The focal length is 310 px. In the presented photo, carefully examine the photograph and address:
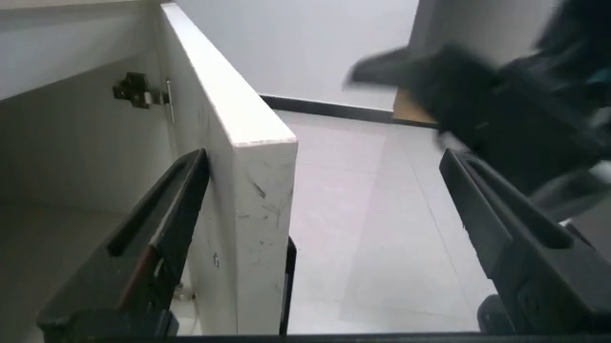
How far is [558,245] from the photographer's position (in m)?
0.076

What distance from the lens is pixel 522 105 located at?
6.12 inches

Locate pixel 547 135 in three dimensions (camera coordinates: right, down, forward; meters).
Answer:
(0.116, -0.018, 0.149)

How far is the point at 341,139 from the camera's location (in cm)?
159.2

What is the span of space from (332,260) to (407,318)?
245 millimetres

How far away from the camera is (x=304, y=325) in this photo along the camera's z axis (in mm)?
724

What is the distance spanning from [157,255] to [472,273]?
1.085 m

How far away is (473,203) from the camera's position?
99 mm

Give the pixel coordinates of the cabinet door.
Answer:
[243,191]

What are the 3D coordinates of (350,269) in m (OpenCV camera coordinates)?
(0.129, 0.274, 0.896)

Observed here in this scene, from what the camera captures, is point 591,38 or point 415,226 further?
point 415,226

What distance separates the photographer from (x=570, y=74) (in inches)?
5.95

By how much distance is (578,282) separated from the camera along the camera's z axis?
0.065m

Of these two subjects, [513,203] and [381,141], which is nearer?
[513,203]

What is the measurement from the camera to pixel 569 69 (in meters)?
0.154

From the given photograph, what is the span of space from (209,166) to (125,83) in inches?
13.01

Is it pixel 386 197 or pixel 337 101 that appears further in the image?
pixel 337 101

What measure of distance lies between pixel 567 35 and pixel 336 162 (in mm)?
1230
